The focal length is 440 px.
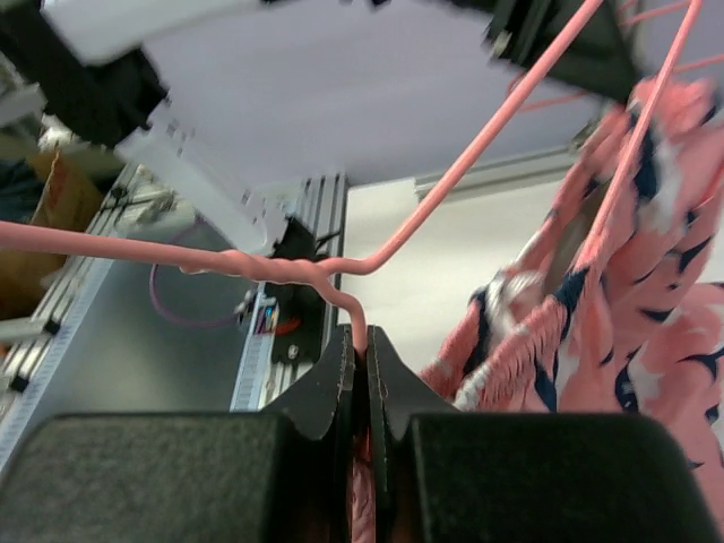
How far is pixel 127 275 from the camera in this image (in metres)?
0.821

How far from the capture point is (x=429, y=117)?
0.751 meters

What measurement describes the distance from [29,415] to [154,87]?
54.3 cm

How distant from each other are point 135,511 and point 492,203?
73.8 cm

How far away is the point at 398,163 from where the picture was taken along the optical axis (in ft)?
2.731

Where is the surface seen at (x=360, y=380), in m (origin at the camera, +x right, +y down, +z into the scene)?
(-0.001, 0.024, 0.101)

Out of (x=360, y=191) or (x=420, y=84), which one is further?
(x=360, y=191)

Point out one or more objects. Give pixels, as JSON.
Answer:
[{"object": "pink hanger", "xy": [284, 270]}]

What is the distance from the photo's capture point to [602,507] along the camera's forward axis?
2.9 centimetres

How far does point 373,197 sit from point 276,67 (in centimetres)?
26.6

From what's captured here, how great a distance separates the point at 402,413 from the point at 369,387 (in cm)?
1.8

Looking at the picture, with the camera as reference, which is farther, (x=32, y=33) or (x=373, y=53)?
(x=373, y=53)

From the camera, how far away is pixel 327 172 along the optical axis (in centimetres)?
86.3

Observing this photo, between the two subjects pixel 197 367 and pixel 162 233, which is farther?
pixel 162 233

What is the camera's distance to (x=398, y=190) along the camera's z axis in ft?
2.610

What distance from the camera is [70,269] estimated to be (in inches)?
34.60

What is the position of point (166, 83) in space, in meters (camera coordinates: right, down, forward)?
(-0.335, -0.324, 0.736)

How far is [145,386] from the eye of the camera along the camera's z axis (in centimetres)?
64.5
